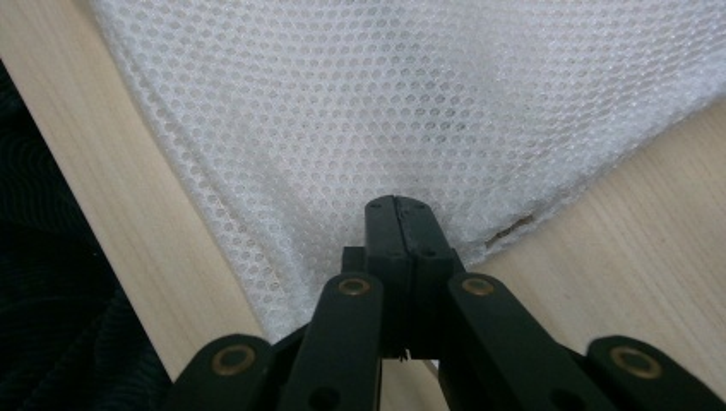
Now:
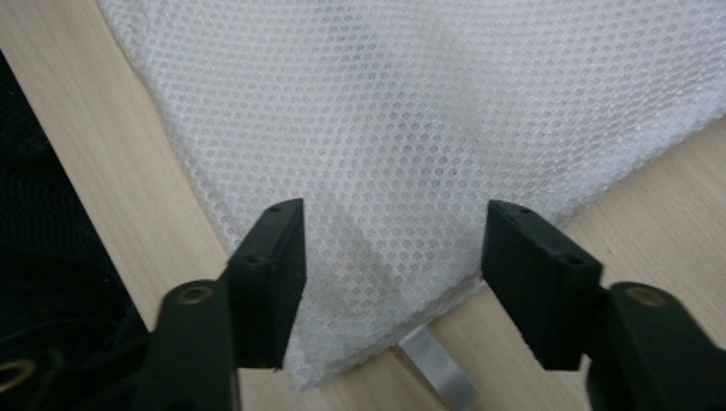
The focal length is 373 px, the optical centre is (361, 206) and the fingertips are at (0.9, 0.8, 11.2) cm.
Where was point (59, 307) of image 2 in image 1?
[40, 284]
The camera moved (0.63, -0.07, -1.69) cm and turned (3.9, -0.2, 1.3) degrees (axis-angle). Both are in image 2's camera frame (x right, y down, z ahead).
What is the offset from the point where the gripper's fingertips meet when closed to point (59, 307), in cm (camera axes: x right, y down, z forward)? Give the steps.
Same point in image 1: (40, 284)
Lens distortion: small
Without the rotation = (40, 284) rotated by (-3.9, 0.2, -1.3) degrees = (39, 318)
Disparity in x = 39 - 59 = -20 px
Pixels from centre = 39 - 361 = -322 px
Depth = (focal length × move right - pixels from centre × move ahead) / disparity = (373 × 0.63 - (-322) × (-1.69)) / (-20) = (234.99 - 544.18) / (-20) = -309.19 / (-20) = 15.5 cm
Right of the camera = (x - centre x) × depth / focal length = (59 - 361) × 15.5 / 373 = -12.5 cm
Down from the camera = (y - centre y) × depth / focal length = (307 - 206) × 15.5 / 373 = 4.2 cm
From the fingertips = (right, down, depth) - fingertips = (-12.5, 4.2, 15.5) - (0.9, 0.8, 11.2) = (-13.4, 3.4, 4.3) cm
Between the fingers? no
